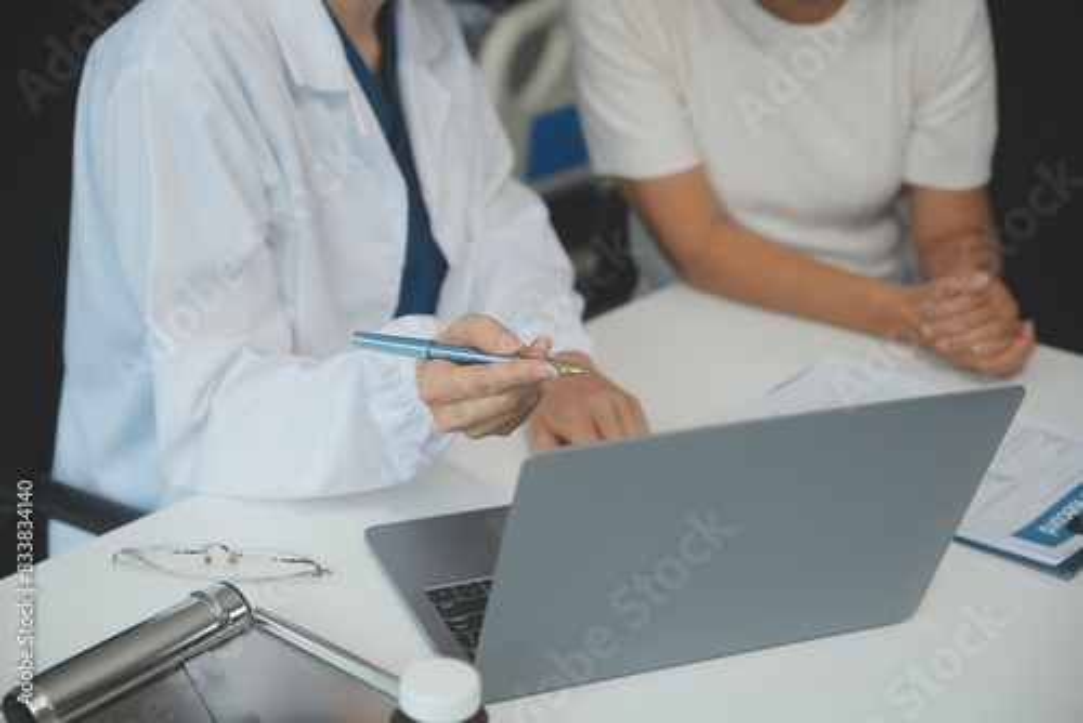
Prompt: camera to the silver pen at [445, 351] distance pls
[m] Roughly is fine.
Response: 1.15

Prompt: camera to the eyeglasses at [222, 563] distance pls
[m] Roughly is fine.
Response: 1.20

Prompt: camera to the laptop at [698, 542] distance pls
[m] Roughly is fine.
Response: 1.06

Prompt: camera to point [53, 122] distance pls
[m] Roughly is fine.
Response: 1.37

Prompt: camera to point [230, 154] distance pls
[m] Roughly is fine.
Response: 1.30

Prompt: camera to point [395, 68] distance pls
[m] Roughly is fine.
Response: 1.53

